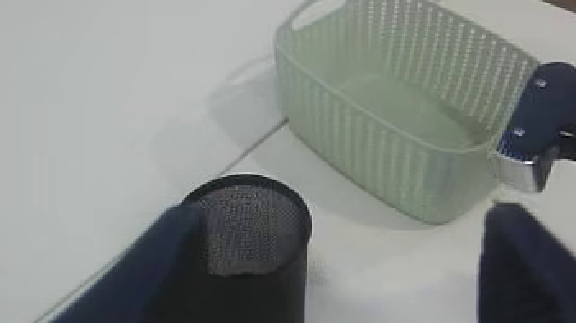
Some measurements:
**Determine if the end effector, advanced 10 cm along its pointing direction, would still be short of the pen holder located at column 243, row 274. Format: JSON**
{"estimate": true}

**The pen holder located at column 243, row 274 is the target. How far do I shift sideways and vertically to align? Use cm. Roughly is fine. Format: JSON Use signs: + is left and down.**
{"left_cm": 5, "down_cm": 21}

